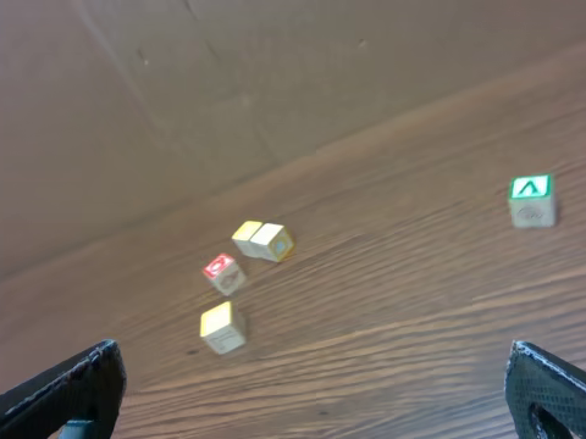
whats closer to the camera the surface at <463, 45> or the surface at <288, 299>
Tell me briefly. That's the surface at <288, 299>.
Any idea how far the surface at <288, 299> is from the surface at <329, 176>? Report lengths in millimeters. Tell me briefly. Best guess: 214 mm.
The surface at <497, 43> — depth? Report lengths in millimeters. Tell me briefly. About 517 mm from the camera.
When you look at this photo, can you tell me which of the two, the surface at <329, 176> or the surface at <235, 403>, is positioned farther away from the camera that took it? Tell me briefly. The more distant is the surface at <329, 176>.
